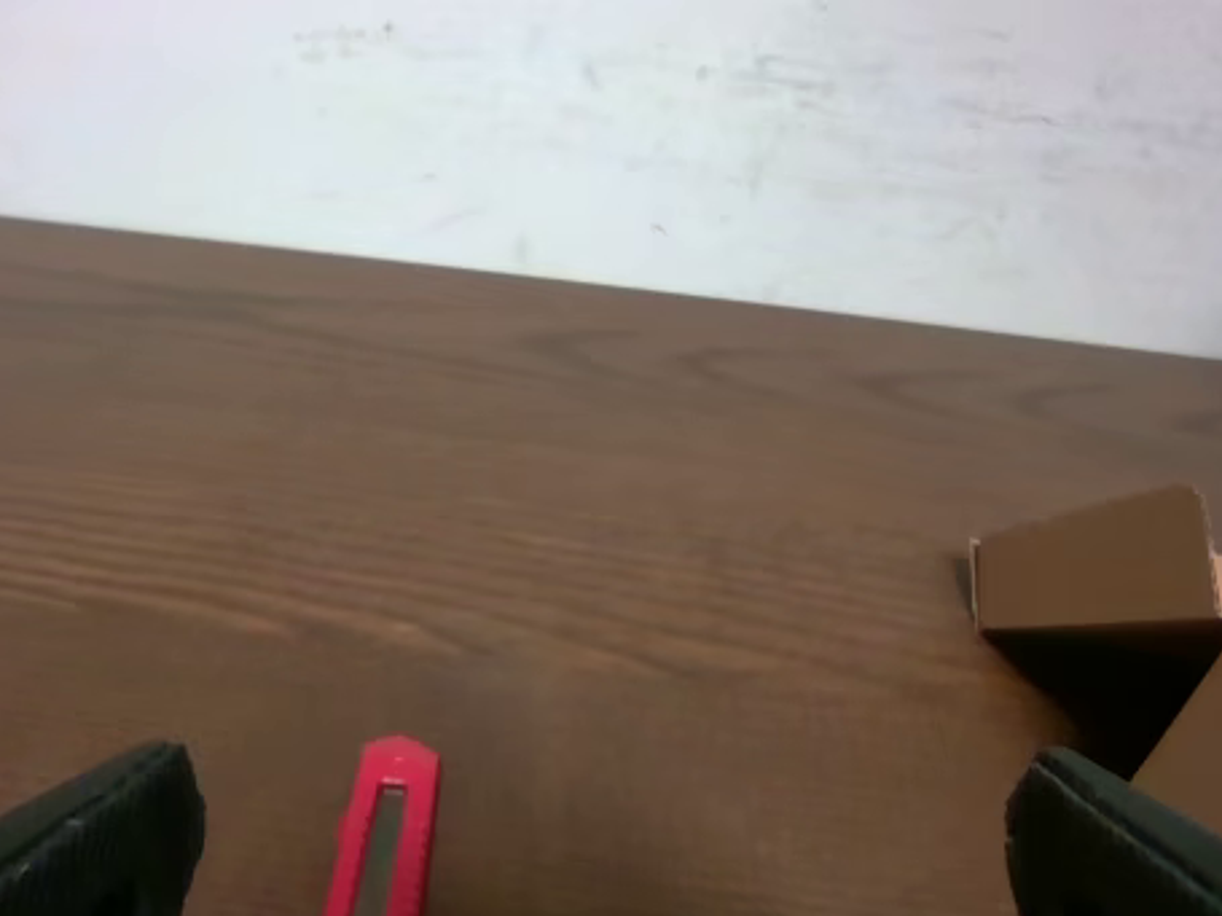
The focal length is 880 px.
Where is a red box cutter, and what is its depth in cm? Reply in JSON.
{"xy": [371, 911], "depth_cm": 23.1}
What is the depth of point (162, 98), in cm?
53.4
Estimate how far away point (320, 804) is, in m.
0.260
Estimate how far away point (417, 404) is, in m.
0.447
